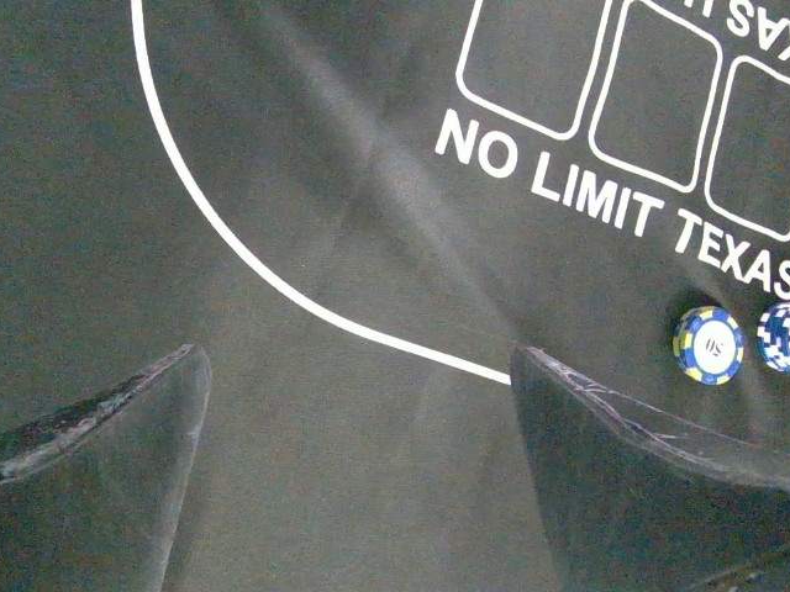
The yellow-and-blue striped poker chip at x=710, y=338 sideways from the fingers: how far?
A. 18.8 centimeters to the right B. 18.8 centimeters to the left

A

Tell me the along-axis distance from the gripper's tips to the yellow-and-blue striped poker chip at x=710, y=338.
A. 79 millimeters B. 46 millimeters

A

